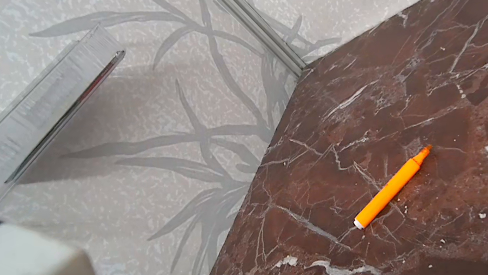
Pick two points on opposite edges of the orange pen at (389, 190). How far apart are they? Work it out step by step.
True span ≈ 12.2 cm
Opposite edges: (356, 226), (430, 146)
Apparent span = √((430 - 356)² + (226 - 146)²) = 109 px
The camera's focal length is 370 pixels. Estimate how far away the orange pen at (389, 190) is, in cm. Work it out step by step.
Depth = focal length · true span / apparent span = 370 · 12.2 / 109 = 41.4 cm
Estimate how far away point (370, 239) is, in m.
0.420
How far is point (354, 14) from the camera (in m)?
0.774
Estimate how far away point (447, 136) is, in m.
0.423
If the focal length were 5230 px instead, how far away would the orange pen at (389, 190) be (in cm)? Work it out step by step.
Depth = focal length · true span / apparent span = 5230 · 12.2 / 109 = 585.4 cm
